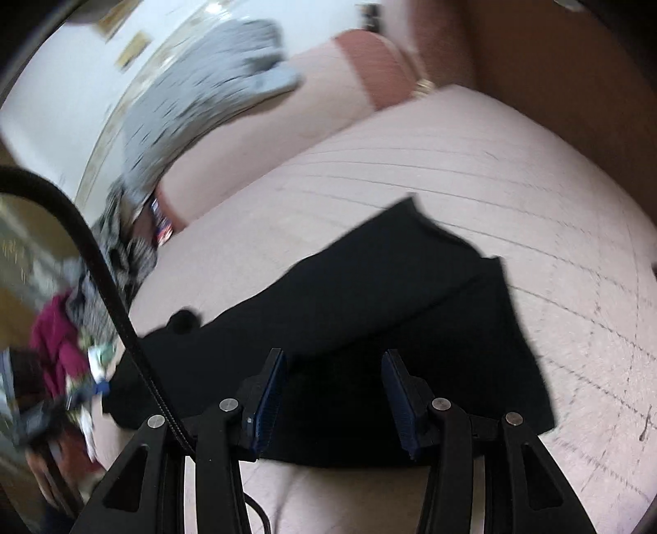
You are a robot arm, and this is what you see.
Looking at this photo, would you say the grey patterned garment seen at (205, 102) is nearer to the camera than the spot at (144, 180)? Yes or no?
yes
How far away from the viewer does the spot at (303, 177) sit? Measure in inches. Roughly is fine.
Roughly 14 in from the viewpoint.
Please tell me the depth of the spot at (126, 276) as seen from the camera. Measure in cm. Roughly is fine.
55 cm.
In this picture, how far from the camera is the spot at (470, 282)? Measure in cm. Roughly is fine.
13 cm from the camera.
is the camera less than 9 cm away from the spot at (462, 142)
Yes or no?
no
